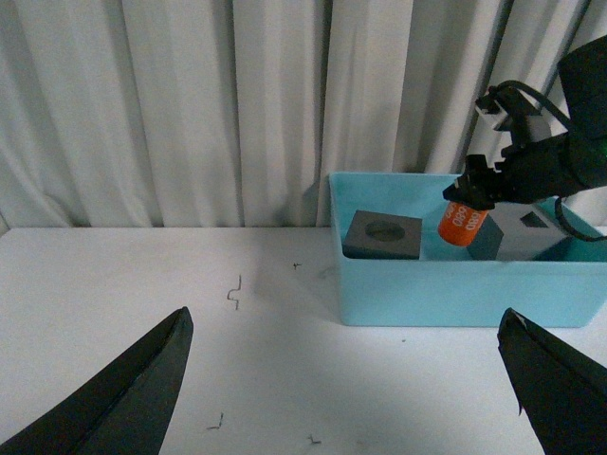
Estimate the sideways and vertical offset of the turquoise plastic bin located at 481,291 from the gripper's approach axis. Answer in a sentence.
In the gripper frame, pointing the fingers straight at the turquoise plastic bin located at 481,291 calls for a shift of 188 millimetres right and 194 millimetres down.
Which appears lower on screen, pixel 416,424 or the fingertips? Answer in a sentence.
Pixel 416,424 is lower in the image.
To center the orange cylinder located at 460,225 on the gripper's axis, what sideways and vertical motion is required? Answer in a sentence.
The in-plane displacement from the gripper axis to the orange cylinder located at 460,225 amounts to 168 millimetres right and 135 millimetres down.
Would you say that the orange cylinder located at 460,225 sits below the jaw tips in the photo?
No.
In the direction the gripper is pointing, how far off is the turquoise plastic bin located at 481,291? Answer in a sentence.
The forward distance from the fingertips along the tool axis to the turquoise plastic bin located at 481,291 is 250 millimetres.
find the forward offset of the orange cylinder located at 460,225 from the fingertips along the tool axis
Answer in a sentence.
Projected onto the approach axis, the distance from the fingertips to the orange cylinder located at 460,225 comes to 294 millimetres.
